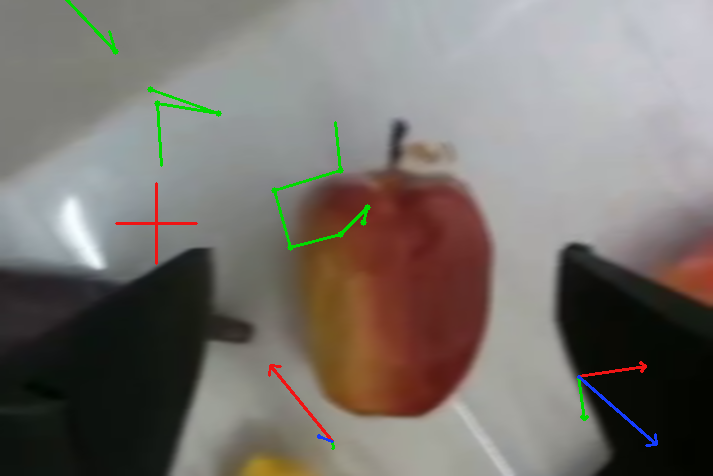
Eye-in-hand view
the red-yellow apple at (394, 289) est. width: 6.2 cm
